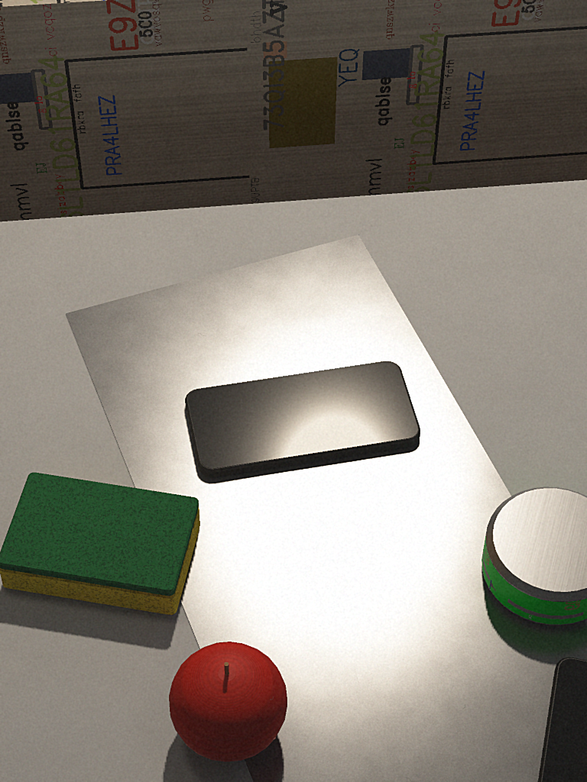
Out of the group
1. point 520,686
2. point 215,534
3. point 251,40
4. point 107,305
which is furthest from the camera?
point 251,40

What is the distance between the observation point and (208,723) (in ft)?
2.90

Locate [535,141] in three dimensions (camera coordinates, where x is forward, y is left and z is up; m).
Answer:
(1.350, -0.203, 0.209)

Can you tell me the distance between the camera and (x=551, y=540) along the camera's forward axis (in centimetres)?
98.3

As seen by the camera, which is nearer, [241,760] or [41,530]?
[241,760]

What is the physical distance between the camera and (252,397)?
3.573ft

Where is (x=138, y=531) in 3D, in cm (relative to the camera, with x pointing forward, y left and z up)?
(99.3, 9.6, -8.7)

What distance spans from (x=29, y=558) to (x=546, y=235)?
47.0 centimetres

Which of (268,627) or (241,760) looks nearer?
(241,760)

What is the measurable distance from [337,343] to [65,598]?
10.76 inches

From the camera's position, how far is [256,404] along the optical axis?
108.5 centimetres

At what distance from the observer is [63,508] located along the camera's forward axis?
1004 millimetres

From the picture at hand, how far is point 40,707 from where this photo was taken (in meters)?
0.95

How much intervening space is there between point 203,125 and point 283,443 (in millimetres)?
347

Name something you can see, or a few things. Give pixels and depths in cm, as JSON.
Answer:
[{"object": "sponge", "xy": [100, 543], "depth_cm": 98.7}]

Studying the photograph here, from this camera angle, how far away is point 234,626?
0.98m

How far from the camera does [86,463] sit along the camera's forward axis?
1.06 metres

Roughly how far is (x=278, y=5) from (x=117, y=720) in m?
0.56
